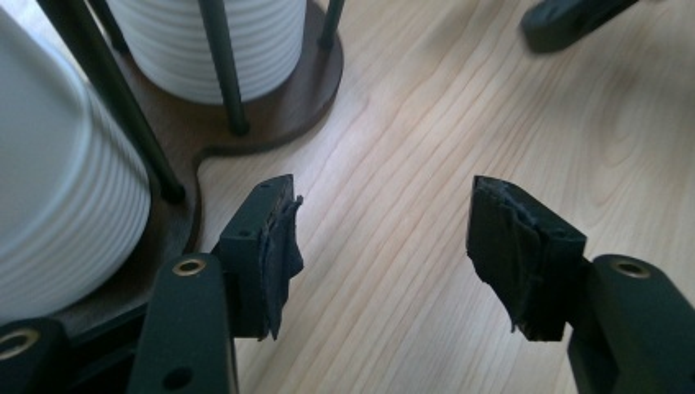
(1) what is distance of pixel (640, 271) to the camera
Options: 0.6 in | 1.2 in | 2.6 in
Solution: 2.6 in
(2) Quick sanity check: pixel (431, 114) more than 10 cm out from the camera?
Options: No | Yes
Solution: Yes
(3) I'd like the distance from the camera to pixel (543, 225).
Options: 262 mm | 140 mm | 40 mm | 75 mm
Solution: 75 mm
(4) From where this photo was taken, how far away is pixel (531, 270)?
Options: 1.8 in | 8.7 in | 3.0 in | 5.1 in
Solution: 3.0 in
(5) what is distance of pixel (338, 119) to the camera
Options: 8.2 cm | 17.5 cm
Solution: 17.5 cm
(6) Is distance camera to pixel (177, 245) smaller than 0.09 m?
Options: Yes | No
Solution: No
